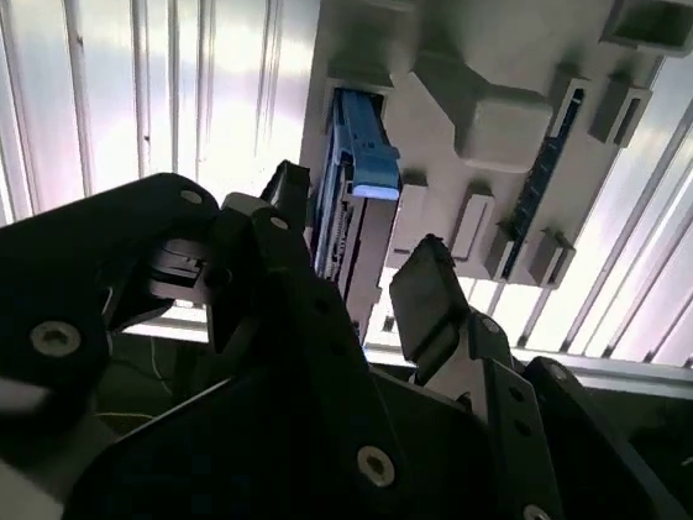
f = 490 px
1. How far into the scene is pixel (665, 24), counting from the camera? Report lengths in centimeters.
26.9
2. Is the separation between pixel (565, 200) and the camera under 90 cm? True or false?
true
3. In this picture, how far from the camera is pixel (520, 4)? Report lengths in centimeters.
28.5
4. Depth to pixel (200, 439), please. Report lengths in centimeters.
6.4
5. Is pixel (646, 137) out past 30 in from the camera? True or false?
false
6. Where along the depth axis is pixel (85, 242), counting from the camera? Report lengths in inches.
3.1
